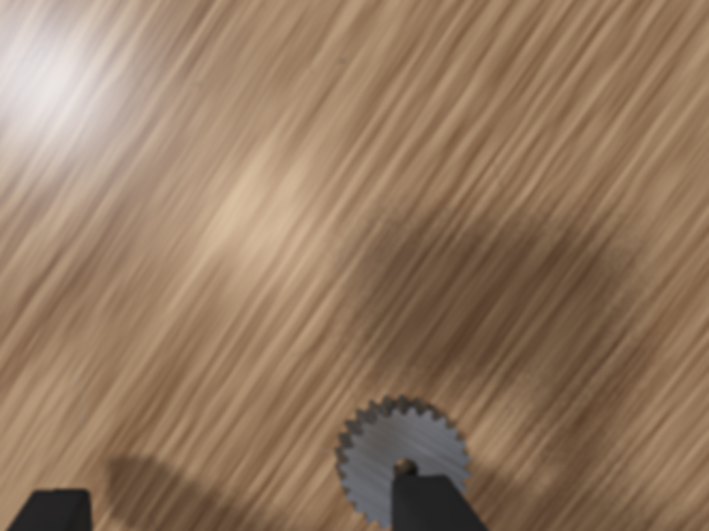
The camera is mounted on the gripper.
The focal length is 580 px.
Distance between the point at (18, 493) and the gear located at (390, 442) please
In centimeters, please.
About 9.5 centimeters, straight-line.
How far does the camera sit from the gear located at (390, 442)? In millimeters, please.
It's roughly 144 millimeters from the lens.
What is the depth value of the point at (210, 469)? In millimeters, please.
It's 146 millimeters away.
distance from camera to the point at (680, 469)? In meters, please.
Roughly 0.171 meters from the viewpoint.
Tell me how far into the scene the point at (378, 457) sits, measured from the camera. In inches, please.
Roughly 5.7 inches.
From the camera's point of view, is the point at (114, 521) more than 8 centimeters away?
yep
